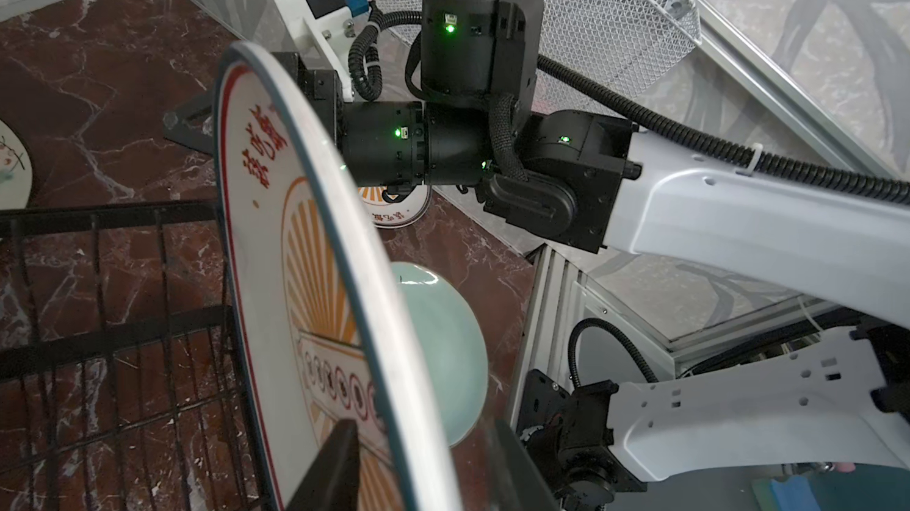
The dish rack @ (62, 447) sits 14.1 in from the gripper's fingertips.
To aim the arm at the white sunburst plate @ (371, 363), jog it 0.3 in to the left and 1.5 in up.
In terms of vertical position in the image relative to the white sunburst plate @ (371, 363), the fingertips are further down.
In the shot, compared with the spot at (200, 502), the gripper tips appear higher.
